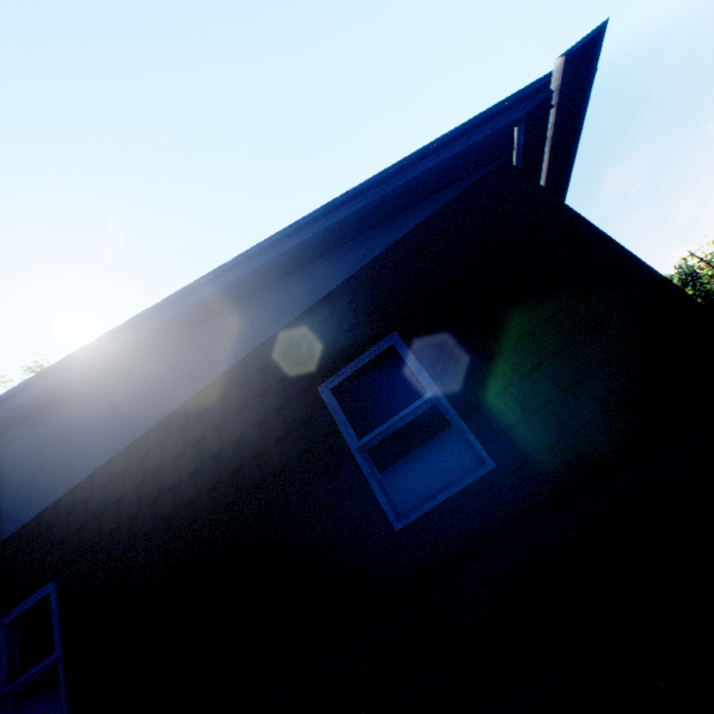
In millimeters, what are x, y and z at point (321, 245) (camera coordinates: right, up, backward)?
(-416, 1315, -4230)

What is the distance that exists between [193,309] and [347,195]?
7.36 ft

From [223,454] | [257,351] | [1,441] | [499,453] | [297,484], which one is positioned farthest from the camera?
[1,441]

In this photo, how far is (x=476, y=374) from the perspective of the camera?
3311mm

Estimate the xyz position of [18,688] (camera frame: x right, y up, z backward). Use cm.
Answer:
(-383, -375, -404)

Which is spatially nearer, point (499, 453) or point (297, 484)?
point (499, 453)

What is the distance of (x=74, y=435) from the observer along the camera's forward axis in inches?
196

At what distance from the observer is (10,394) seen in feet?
15.6

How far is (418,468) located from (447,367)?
1027 cm

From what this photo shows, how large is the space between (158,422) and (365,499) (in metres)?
2.87

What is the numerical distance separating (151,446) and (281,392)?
6.21 feet

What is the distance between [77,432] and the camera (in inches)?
195

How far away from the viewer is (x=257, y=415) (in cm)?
402

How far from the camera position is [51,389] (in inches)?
187

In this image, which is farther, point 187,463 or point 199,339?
point 199,339

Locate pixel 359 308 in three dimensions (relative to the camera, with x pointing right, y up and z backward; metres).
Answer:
(0.03, 0.54, -3.98)

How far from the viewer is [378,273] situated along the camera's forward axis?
13.3 ft

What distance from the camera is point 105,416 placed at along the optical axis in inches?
192

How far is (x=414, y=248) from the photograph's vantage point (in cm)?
398

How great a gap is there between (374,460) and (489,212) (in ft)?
28.3

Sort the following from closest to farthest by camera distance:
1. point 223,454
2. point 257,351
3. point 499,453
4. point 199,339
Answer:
point 499,453 → point 223,454 → point 257,351 → point 199,339

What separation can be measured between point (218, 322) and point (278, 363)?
1.18 m
